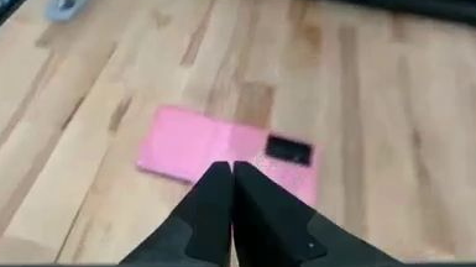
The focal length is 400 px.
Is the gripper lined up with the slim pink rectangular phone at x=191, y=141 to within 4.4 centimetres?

nope

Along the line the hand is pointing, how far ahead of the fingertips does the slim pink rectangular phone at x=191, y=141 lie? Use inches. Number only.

9.0

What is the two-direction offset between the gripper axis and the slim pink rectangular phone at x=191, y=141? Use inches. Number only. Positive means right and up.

-0.5, -3.7

